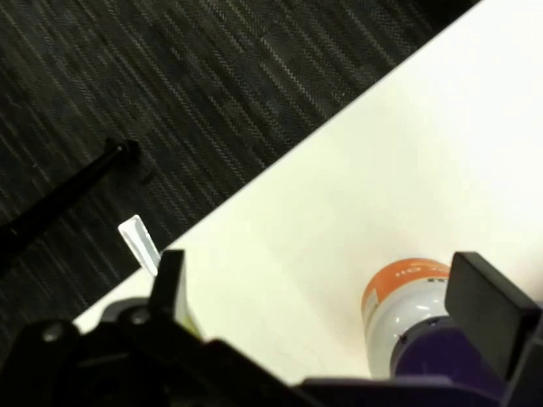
- Please give distance of the bottle @ <402, 301> from the spot at pixel <228, 312>. [meters] Return JSON.
- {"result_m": 0.127}
- depth from camera for the bottle @ <402, 301>
[meters] Return JSON.
- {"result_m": 0.232}
- Next: depth of the spot at pixel <428, 19> minus depth of the spot at pixel <331, 317>. [meters] Return JSON.
- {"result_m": 0.718}
- Is the spot at pixel <228, 312> or is the spot at pixel <57, 109> the farther one from the camera? Return JSON.
- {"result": "spot at pixel <57, 109>"}
- How far away from the viewer does the spot at pixel <44, 314> sit, in meters? Return JSON.
- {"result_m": 1.189}
- How far back from the lens is the spot at pixel <530, 11>, in meters? Return JSON.
- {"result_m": 0.285}
